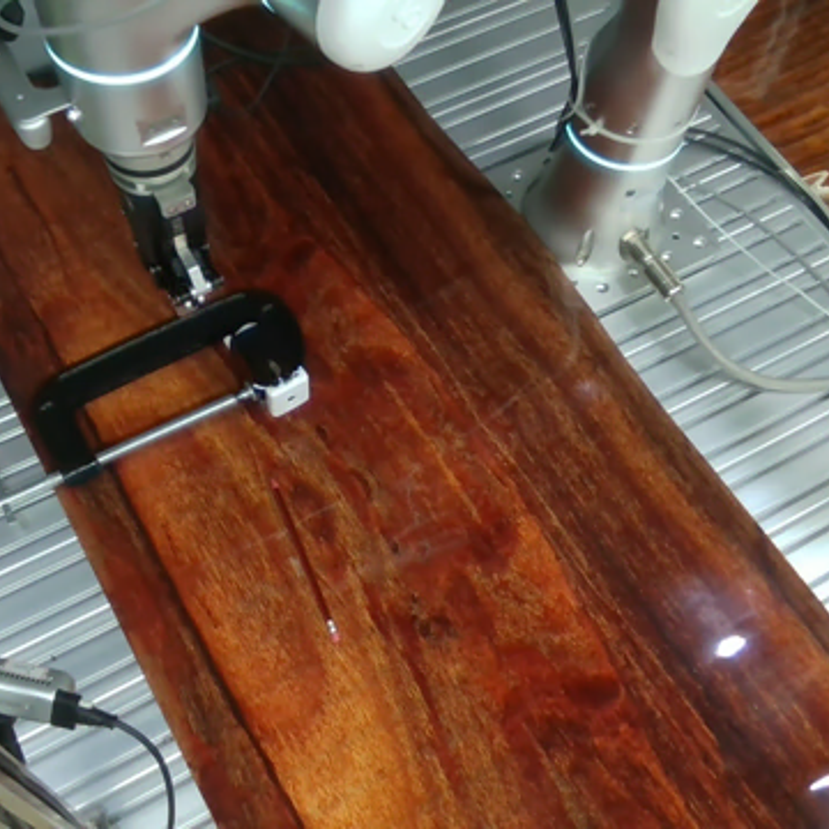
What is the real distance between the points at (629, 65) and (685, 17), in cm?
8.8
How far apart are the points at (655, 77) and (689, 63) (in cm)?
3.1
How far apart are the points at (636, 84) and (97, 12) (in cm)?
54.8
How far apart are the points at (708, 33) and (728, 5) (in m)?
0.028
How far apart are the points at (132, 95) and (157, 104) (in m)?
0.020
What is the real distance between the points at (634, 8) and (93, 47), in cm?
50.3
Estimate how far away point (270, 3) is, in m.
0.658
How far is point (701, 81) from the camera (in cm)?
99.4
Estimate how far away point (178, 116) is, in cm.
72.7
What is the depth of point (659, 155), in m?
1.066
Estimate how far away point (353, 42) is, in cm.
62.8
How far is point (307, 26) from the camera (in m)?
0.639
